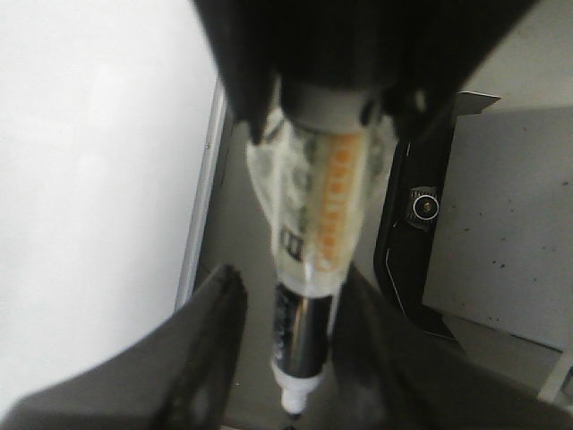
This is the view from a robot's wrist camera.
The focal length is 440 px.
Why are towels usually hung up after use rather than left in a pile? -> So that they dry properly
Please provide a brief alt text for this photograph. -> Blurry close-up of a slender item between dark grippers
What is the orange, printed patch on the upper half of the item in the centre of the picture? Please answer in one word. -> Label
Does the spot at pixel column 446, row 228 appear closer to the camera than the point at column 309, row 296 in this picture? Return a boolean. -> False
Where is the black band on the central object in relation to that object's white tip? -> The black band is directly above the white tip.
